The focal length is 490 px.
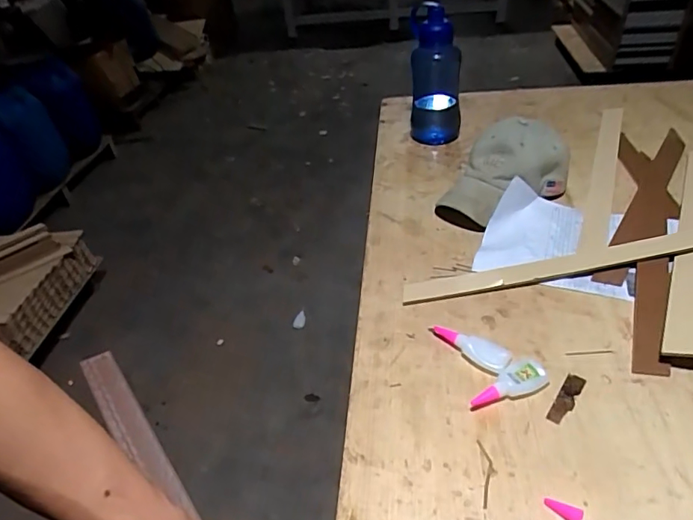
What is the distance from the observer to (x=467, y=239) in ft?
2.63

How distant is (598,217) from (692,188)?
0.18 meters

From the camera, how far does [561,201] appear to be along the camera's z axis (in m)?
0.87

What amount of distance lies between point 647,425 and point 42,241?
190.3 centimetres

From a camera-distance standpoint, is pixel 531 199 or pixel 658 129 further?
pixel 658 129

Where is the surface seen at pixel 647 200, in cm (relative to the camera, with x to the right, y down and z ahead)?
(51.0, -10.1, 81.4)

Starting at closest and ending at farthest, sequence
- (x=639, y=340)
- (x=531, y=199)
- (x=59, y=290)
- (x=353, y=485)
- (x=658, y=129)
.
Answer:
(x=353, y=485), (x=639, y=340), (x=531, y=199), (x=658, y=129), (x=59, y=290)

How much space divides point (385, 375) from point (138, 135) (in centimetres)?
244.9

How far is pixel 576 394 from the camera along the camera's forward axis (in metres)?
0.56

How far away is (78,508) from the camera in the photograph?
0.36m

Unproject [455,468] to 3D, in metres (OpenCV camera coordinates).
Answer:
(0.115, 0.219, 0.505)

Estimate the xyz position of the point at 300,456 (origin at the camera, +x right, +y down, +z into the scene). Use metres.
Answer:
(-0.131, 0.567, 1.399)

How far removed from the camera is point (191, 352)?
5.856 ft

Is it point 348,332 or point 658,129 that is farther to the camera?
point 348,332

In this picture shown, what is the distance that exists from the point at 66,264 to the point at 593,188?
68.28 inches

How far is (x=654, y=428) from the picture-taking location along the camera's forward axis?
52.1 cm

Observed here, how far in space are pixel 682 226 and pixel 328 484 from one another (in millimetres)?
1056

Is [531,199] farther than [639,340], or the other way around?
[531,199]

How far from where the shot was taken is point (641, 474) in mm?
479

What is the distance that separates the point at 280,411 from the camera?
156.9 cm

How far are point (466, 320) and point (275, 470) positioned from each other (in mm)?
945

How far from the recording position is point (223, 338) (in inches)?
71.81

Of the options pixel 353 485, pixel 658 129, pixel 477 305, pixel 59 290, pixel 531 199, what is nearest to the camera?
pixel 353 485
